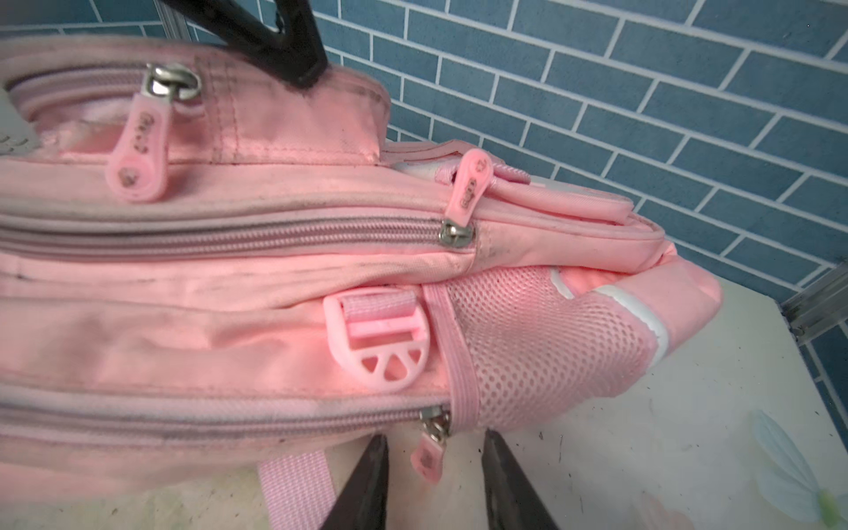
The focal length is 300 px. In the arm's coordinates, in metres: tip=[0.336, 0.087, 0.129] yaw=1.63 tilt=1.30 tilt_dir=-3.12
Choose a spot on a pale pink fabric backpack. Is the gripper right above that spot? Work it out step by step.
Pale pink fabric backpack: at (275, 284)
Going straight down, the gripper lands at: (430, 444)
Gap right in the picture ≈ -0.056 m
Gap up in the picture ≈ 0.034 m
Picture right, in the arm's axes = (cos(yaw), sin(yaw)) = (cos(1.63), sin(1.63)) = (-0.059, 0.998)
Picture up, in the arm's axes = (-sin(yaw), cos(yaw)) = (-0.998, -0.059)
Move = gap right · picture right + gap up · picture up = -0.056 · (-0.059, 0.998) + 0.034 · (-0.998, -0.059) = (-0.031, -0.058) m
Goal = tip + move = (0.336, 0.087) + (-0.031, -0.058) = (0.305, 0.029) m
Length of the move = √((-0.031)² + (-0.058)²) = 0.066 m
Lined up (within 0.02 m)? 0.066 ≥ 0.02, so no
